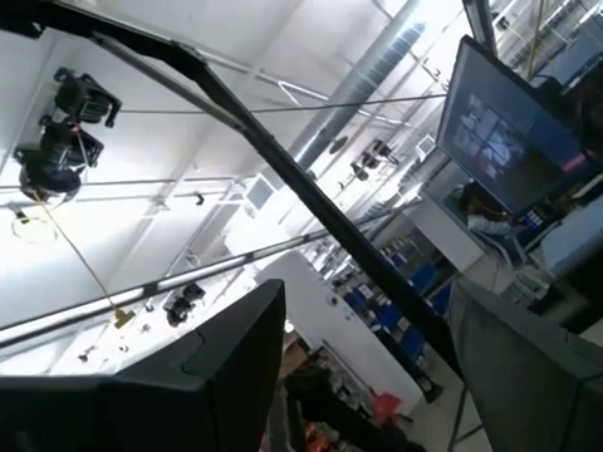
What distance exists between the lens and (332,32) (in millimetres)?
3512

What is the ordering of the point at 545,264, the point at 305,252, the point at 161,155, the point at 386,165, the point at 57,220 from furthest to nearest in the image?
the point at 305,252 > the point at 386,165 > the point at 161,155 > the point at 57,220 > the point at 545,264

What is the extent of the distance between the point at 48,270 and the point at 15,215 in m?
0.689

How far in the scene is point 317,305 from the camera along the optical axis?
5.654 m

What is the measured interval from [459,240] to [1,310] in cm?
458.1

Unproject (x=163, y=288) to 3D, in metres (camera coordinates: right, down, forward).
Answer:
(-1.282, 0.585, 3.893)

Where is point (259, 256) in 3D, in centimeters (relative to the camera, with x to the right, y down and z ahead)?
(-51.6, 38.9, 514.9)

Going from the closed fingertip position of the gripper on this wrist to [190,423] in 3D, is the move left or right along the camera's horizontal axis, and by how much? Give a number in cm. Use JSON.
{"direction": "left", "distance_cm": 3.3}

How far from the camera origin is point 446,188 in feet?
16.453

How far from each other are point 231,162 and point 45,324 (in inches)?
81.03

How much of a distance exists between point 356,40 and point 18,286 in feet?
11.578

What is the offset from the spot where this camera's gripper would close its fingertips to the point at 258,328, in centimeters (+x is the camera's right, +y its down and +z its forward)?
(-2.7, 0.1, -2.8)

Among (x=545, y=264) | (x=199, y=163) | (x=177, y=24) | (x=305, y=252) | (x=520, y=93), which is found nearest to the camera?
(x=520, y=93)

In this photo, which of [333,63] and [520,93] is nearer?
[520,93]

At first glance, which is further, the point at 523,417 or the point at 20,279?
the point at 20,279

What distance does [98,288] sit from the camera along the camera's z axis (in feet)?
12.820

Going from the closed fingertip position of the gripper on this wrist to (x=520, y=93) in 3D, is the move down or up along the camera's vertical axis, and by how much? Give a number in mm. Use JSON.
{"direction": "up", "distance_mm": 314}

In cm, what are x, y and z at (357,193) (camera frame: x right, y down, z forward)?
(75.1, -42.3, 533.0)

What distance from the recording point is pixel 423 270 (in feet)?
16.407

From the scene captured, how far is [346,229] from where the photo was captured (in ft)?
2.487

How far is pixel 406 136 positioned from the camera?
5.289 metres

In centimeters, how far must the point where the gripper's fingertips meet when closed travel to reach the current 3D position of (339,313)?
560.0

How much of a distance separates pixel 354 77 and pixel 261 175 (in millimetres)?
1511

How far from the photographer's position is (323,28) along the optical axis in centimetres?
339.5

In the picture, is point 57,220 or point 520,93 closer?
point 520,93

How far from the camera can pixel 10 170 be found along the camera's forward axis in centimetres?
248.2

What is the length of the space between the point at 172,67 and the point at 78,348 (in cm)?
457.7
